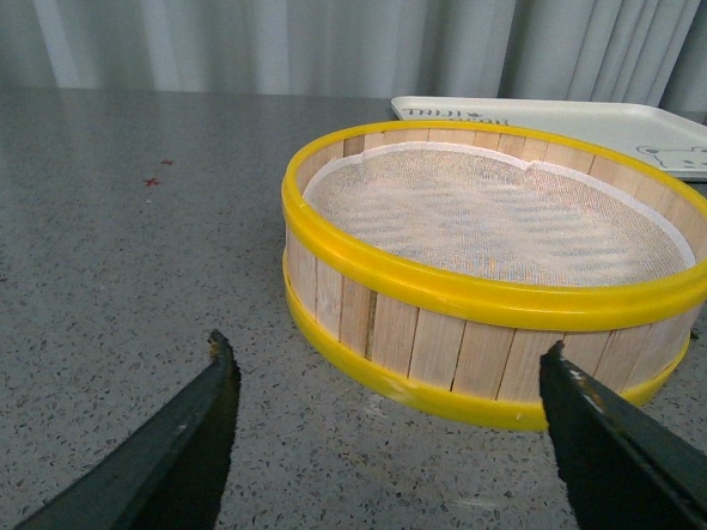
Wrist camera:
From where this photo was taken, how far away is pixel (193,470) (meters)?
approx. 0.075 metres
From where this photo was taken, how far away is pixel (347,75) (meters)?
approx. 0.717 metres
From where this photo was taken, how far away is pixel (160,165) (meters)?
approx. 0.434 metres
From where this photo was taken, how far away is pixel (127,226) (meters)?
approx. 0.329 metres
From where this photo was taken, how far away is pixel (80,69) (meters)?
approx. 0.667 metres
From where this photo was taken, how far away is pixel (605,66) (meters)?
approx. 0.700 metres
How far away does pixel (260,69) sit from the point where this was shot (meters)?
approx. 0.689 metres
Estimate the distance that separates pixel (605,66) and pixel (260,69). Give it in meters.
approx. 0.503 metres
